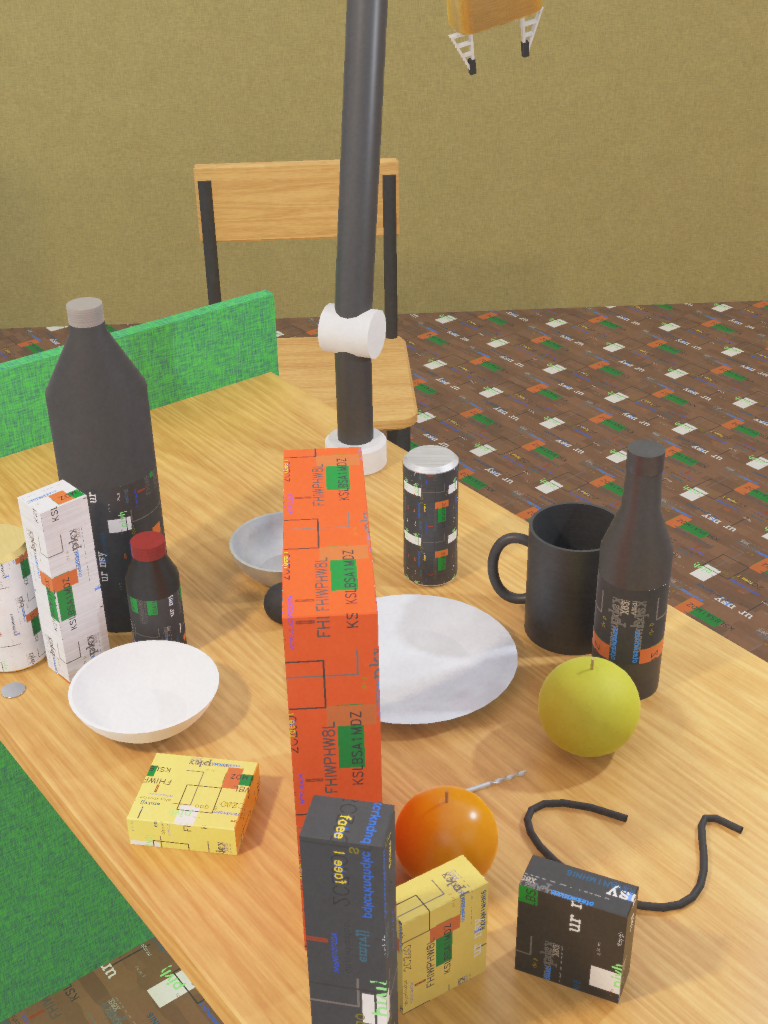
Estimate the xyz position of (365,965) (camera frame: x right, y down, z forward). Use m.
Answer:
(-0.011, 0.268, 0.771)

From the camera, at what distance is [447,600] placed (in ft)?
4.06

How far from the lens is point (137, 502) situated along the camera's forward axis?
1169 millimetres

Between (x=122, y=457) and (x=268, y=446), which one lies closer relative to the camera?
(x=122, y=457)

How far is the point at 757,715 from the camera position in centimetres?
111.0

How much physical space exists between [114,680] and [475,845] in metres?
0.39

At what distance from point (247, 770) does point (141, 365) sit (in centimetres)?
72.0

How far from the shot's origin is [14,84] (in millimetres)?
3779

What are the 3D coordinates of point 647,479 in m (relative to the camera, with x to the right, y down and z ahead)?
(0.208, -0.026, 1.034)

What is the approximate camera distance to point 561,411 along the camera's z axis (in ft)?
11.75

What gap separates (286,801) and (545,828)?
0.20 meters

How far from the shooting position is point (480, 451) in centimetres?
339.0

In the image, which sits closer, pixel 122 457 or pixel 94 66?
pixel 122 457

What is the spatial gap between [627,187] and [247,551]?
3046mm

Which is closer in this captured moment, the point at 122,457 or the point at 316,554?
the point at 316,554

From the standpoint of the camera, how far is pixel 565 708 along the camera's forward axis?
40.60 inches

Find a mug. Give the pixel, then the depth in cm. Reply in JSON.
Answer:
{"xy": [558, 574], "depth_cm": 114.7}

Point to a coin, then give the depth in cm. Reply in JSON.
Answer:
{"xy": [13, 690], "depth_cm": 115.2}

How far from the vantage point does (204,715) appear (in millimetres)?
1122
